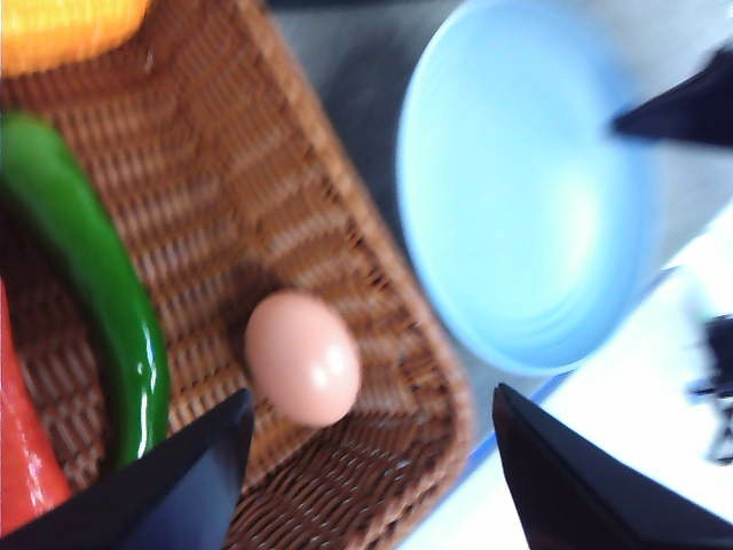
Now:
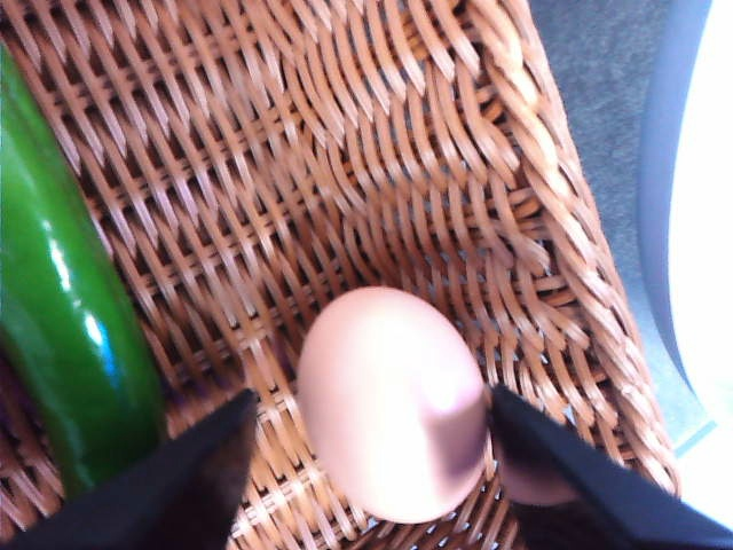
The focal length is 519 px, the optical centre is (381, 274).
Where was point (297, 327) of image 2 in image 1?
[247, 323]
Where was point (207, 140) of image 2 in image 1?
[193, 219]
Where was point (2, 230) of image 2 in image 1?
[111, 247]
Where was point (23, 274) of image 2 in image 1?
[118, 269]
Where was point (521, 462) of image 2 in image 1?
on the gripper
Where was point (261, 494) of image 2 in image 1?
hidden
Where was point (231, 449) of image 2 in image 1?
on the gripper
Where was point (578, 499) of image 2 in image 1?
on the gripper
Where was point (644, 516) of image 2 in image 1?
on the gripper
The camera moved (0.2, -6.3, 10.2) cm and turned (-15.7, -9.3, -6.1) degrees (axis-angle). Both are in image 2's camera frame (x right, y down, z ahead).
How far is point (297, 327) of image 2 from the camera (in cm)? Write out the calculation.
Match in image 1: (247, 323)
Lens distortion: small
Corrected for the turn = (247, 323) rotated by (15.7, 9.3, 6.1) degrees = (336, 170)
Disparity in y = 170 - 327 = -157 px
Pixels from centre = 170 - 274 = -104 px
Depth = (focal length * move down - pixels from centre * move ahead) / disparity = (519 * (-6.3) - (-104) * 10.2) / (-157) = (-3269.7 - (-1060.8)) / (-157) = -2208.9 / (-157) = 14.1 cm
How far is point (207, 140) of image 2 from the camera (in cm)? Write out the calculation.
Match in image 1: (193, 219)
Lens distortion: small
Corrected for the turn = (193, 219) rotated by (15.7, 9.3, 6.1) degrees = (289, 57)
Disparity in y = 57 - 140 = -83 px
Pixels from centre = 57 - 274 = -217 px
Depth = (focal length * move down - pixels from centre * move ahead) / disparity = (519 * (-6.3) - (-217) * 10.2) / (-83) = (-3269.7 - (-2213.4)) / (-83) = -1056.3 / (-83) = 12.7 cm
